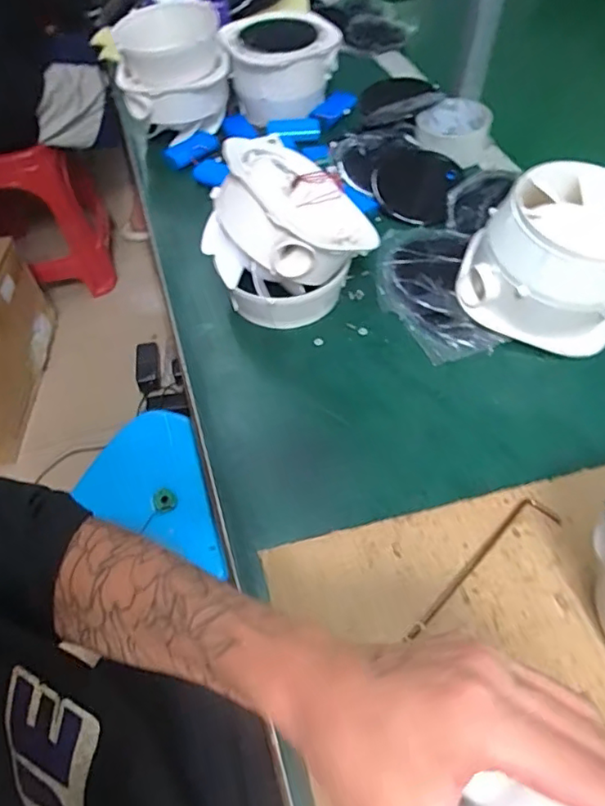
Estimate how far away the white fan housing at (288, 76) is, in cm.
75.8
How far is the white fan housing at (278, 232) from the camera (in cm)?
51.5
